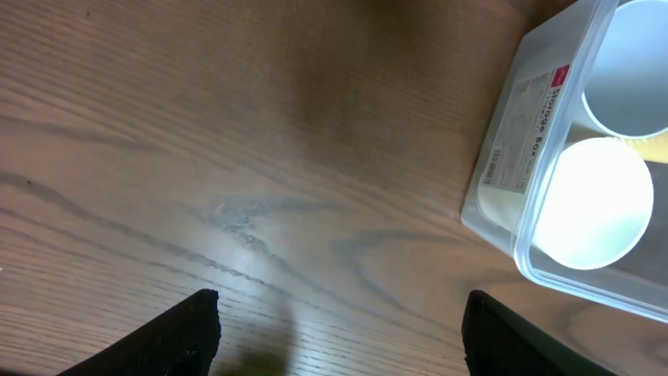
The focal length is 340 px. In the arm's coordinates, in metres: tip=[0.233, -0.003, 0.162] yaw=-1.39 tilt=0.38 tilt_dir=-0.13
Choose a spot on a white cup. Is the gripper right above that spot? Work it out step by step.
White cup: pixel (622, 106)
Spot straight below the gripper: (312, 211)
Offset right in the image ≈ 0.195 m
Offset up in the image ≈ 0.078 m
Image right, in the arm's axes = (cos(yaw), sin(yaw)) = (cos(-1.39), sin(-1.39)) = (0.180, -0.984)
Image up, in the arm's axes = (-sin(yaw), cos(yaw)) = (0.984, 0.180)
Move = offset right · image right + offset up · image up = 0.195 · (0.180, -0.984) + 0.078 · (0.984, 0.180) = (0.112, -0.178) m
Target = tip + move = (0.233, -0.003) + (0.112, -0.178) = (0.345, -0.181) m
Distance to move = √(0.112² + (-0.178)²) = 0.210 m
Lined up (within 0.02 m)? 0.210 ≥ 0.02, so no
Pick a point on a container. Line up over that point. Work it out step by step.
Container: pixel (520, 167)
Spot straight below the gripper: (312, 211)
Offset right in the image ≈ 0.119 m
Offset up in the image ≈ 0.038 m
Image right, in the arm's axes = (cos(yaw), sin(yaw)) = (cos(-1.39), sin(-1.39)) = (0.180, -0.984)
Image up, in the arm's axes = (-sin(yaw), cos(yaw)) = (0.984, 0.180)
Move = offset right · image right + offset up · image up = 0.119 · (0.180, -0.984) + 0.038 · (0.984, 0.180) = (0.059, -0.110) m
Target = tip + move = (0.233, -0.003) + (0.059, -0.110) = (0.292, -0.113) m
Distance to move = √(0.059² + (-0.110)²) = 0.125 m
Lined up before moving (within 0.02 m)? 0.125 ≥ 0.02, so no
